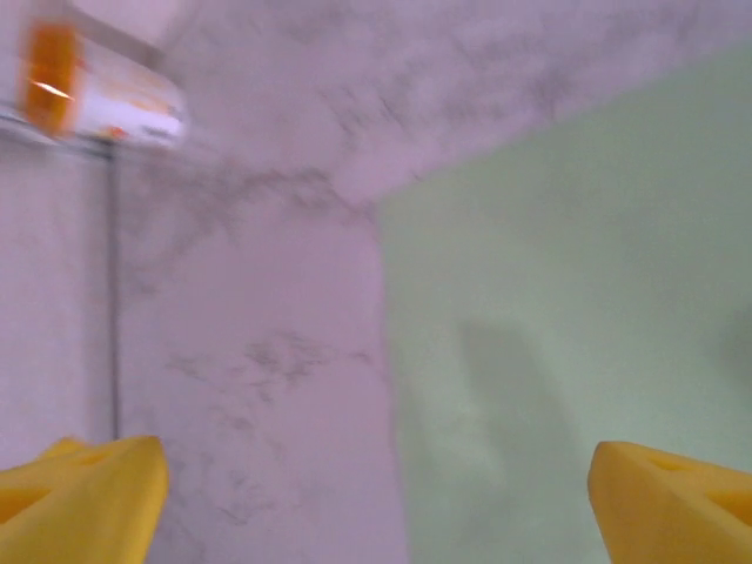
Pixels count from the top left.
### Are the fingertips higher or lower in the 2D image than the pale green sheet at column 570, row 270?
lower

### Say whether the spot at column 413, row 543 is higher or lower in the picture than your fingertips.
lower

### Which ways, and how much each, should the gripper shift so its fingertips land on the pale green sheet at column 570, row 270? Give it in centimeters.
right: 7.1 cm, up: 0.5 cm, forward: 9.0 cm

